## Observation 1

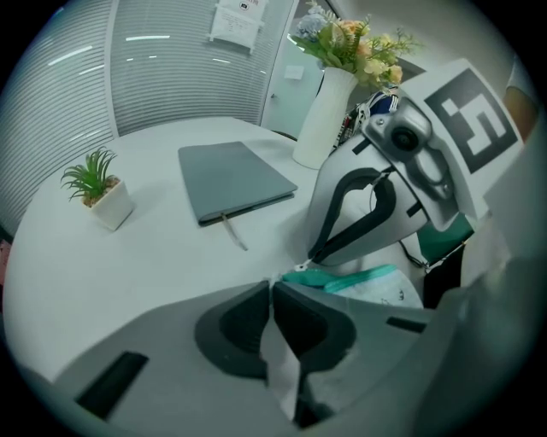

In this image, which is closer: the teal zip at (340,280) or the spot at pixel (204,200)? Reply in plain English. Of the spot at pixel (204,200) and the teal zip at (340,280), the one nearer the lens is the teal zip at (340,280).
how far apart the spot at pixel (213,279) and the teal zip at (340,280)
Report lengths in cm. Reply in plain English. The real-world distance between the spot at pixel (213,279) and the teal zip at (340,280) is approximately 11.0 cm.
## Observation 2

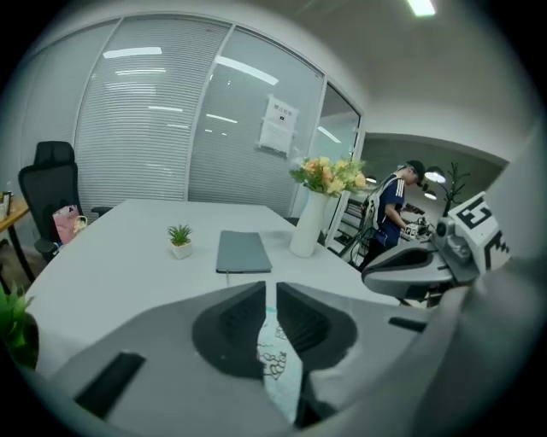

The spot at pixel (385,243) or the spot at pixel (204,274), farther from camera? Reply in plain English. As for the spot at pixel (385,243) and the spot at pixel (204,274), the farther away is the spot at pixel (385,243).
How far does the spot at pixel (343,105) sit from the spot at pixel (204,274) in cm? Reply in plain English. The vector from the spot at pixel (204,274) to the spot at pixel (343,105) has a length of 249.1 cm.
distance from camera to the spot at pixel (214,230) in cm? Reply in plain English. By my estimate, the spot at pixel (214,230) is 49.2 cm from the camera.
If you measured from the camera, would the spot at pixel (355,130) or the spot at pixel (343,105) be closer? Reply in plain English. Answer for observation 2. Between the spot at pixel (355,130) and the spot at pixel (343,105), the one closer to the camera is the spot at pixel (343,105).
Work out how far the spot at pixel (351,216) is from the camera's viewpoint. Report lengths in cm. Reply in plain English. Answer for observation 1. The range from the camera to the spot at pixel (351,216) is 21.0 cm.
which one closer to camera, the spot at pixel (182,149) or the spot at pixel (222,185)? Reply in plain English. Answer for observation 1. Of the spot at pixel (182,149) and the spot at pixel (222,185), nearest the camera position is the spot at pixel (222,185).
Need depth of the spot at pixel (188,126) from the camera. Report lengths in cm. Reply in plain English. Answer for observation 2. From the lens, the spot at pixel (188,126) is about 72.5 cm away.
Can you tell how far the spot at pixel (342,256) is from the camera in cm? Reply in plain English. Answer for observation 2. The spot at pixel (342,256) sits 133.6 cm from the camera.
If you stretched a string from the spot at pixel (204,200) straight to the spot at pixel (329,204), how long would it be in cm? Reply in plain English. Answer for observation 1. From the spot at pixel (204,200) to the spot at pixel (329,204) it is 13.0 cm.
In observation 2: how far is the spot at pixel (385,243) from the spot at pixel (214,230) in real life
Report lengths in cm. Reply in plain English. Straight-line distance, the spot at pixel (214,230) to the spot at pixel (385,243): 109.8 cm.
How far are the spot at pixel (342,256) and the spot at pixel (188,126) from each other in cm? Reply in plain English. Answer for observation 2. The distance from the spot at pixel (342,256) to the spot at pixel (188,126) is 189.4 cm.
